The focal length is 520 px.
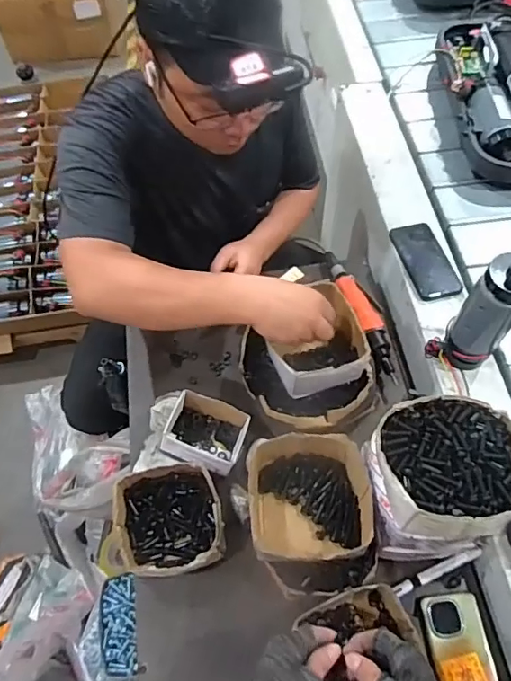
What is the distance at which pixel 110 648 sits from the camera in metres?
0.957

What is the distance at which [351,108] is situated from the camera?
3.804 ft

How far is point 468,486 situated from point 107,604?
75.3 cm

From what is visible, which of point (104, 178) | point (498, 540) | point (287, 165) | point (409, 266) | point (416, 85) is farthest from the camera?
point (416, 85)

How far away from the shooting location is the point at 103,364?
917 mm

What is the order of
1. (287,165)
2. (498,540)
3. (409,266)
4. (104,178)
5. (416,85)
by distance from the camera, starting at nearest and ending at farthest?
(498,540)
(104,178)
(409,266)
(287,165)
(416,85)

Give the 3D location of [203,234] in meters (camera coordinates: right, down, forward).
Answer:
(-0.099, -0.203, 0.984)

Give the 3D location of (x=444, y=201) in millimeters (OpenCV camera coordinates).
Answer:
(372, -273, 1016)

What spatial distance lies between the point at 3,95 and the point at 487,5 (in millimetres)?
1765

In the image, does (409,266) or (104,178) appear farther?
(409,266)

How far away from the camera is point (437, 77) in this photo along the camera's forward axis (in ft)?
3.856

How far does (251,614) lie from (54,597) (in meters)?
0.733

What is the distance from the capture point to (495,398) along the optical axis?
799 millimetres

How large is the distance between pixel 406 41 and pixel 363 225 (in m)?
0.464

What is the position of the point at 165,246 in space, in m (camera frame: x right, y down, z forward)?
(-0.168, -0.175, 0.961)

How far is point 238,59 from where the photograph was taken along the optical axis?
2.015 feet

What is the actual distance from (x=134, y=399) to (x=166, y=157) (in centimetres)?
42.4

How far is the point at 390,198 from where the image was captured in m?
1.014

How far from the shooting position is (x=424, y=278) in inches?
35.66

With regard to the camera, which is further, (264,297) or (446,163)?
(446,163)

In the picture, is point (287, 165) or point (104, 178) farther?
point (287, 165)

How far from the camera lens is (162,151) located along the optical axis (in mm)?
883

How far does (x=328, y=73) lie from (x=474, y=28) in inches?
16.62
